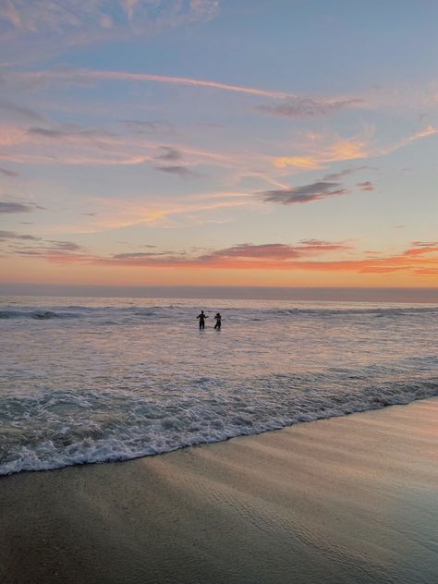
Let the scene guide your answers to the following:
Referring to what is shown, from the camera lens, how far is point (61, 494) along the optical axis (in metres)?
4.94

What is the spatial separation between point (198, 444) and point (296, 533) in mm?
3022

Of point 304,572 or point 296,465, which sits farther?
point 296,465

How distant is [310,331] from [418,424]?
24794 millimetres

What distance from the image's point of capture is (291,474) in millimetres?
5660

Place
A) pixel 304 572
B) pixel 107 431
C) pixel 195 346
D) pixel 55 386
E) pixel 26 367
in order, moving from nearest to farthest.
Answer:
pixel 304 572, pixel 107 431, pixel 55 386, pixel 26 367, pixel 195 346

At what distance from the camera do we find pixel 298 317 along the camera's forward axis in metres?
56.0

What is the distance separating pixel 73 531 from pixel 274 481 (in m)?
2.59

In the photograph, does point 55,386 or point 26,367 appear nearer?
point 55,386

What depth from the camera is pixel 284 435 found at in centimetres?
757

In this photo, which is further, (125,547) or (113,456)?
(113,456)

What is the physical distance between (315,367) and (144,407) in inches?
306

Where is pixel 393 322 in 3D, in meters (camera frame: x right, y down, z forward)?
(19.79, 3.52, 45.34)

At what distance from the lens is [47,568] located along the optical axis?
354cm

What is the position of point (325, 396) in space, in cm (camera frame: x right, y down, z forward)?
(276, 271, 1033)

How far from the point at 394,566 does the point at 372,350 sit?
1749cm

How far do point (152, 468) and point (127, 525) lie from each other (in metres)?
1.60

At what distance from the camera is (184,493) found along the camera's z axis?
5027 mm

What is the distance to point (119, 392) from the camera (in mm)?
10328

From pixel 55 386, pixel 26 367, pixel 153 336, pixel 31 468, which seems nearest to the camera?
pixel 31 468

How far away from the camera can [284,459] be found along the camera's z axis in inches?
247

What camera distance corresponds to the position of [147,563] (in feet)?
11.9

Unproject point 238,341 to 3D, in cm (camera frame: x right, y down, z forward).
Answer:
(124, 308, 2488)
